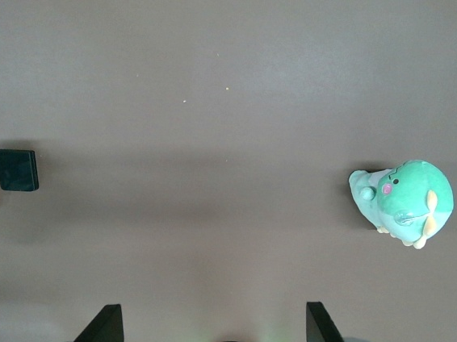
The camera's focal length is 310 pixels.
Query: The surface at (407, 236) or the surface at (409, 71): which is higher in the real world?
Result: The surface at (407, 236) is higher.
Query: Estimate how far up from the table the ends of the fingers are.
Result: I'd estimate 471 mm.
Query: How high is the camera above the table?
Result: The camera is at 611 mm.
